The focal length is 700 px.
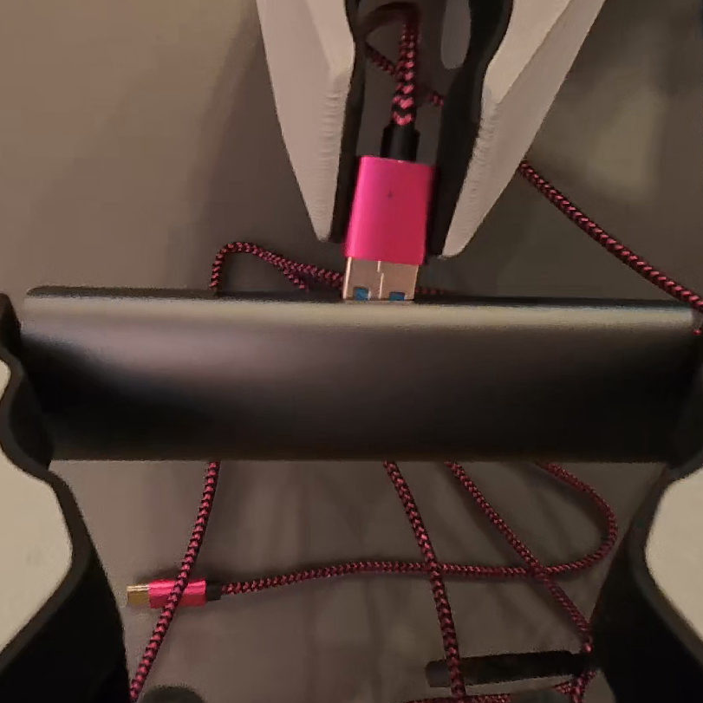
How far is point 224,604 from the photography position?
235mm

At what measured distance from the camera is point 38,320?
108 millimetres

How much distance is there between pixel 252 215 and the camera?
23.9 cm

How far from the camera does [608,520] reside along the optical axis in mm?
257

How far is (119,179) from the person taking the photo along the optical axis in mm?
231

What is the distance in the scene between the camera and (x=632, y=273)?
10.49 inches
